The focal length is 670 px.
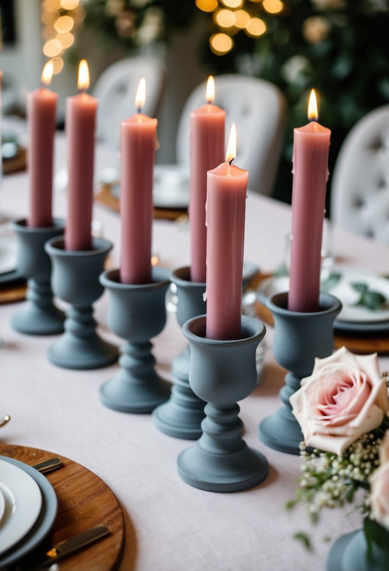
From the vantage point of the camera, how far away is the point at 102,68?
16.0ft

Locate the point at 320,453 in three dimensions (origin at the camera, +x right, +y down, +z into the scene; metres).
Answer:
(0.10, 0.14, 0.54)

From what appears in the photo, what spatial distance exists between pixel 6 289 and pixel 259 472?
64 centimetres

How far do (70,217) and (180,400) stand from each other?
0.98ft

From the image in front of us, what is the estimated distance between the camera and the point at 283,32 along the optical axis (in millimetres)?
3457

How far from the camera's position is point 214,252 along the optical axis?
604mm

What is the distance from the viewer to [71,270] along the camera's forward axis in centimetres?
88

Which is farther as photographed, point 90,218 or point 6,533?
point 90,218

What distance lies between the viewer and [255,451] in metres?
0.72

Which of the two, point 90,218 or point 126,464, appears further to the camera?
point 90,218

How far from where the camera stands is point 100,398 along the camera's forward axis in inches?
33.1

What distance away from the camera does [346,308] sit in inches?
42.2

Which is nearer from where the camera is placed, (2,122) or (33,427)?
(33,427)

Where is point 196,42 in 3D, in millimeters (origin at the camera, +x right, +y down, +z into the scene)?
(13, -1650, 4582)

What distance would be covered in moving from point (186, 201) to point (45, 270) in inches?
27.2

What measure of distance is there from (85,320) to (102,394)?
0.14m

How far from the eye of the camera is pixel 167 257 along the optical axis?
52.8 inches

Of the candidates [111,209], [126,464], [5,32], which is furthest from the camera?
[5,32]

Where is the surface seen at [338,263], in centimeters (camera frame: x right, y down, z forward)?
(29, -4, 134)

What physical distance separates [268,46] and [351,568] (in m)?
3.33

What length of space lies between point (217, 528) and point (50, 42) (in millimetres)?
4738

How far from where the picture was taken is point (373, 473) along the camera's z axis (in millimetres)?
494

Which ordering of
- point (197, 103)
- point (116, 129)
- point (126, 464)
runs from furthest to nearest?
point (116, 129)
point (197, 103)
point (126, 464)
